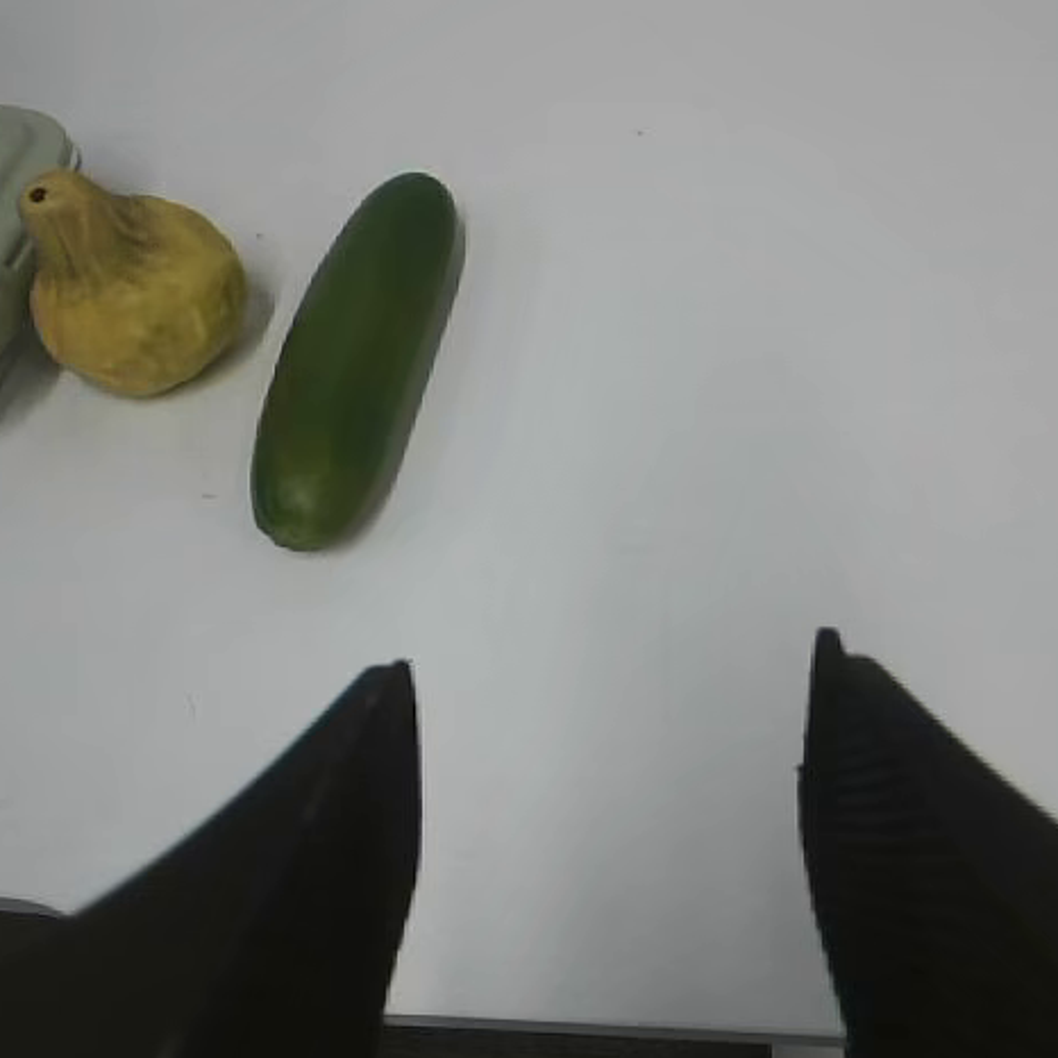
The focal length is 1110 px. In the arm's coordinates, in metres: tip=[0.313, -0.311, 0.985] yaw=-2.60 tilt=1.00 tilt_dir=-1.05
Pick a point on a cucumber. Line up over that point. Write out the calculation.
Cucumber: at (359, 355)
Where the gripper would land: (572, 1043)
Offset right in the picture ≈ -0.079 m
Offset up in the picture ≈ 0.220 m
Picture right, in the arm's axes = (cos(yaw), sin(yaw)) = (cos(-2.60), sin(-2.60)) = (-0.857, -0.516)
Picture up, in the arm's axes = (-sin(yaw), cos(yaw)) = (0.516, -0.857)
Move = offset right * picture right + offset up * picture up = -0.079 * (-0.857, -0.516) + 0.220 * (0.516, -0.857) = (0.181, -0.148) m
Target = tip + move = (0.313, -0.311) + (0.181, -0.148) = (0.494, -0.459) m
Distance to move = sqrt(0.181^2 + (-0.148)^2) = 0.234 m
Lined up already (within 0.02 m)? 0.234 >= 0.02, so no
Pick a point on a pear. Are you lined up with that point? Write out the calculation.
Pear: at (132, 282)
Where the gripper would land: (572, 1043)
Offset right in the picture ≈ -0.156 m
Offset up in the picture ≈ 0.237 m
Picture right, in the arm's axes = (cos(yaw), sin(yaw)) = (cos(-2.60), sin(-2.60)) = (-0.857, -0.516)
Picture up, in the arm's axes = (-sin(yaw), cos(yaw)) = (0.516, -0.857)
Move = offset right * picture right + offset up * picture up = -0.156 * (-0.857, -0.516) + 0.237 * (0.516, -0.857) = (0.256, -0.123) m
Target = tip + move = (0.313, -0.311) + (0.256, -0.123) = (0.569, -0.434) m
Distance to move = sqrt(0.256^2 + (-0.123)^2) = 0.284 m
Lined up (within 0.02 m)? 0.284 >= 0.02, so no
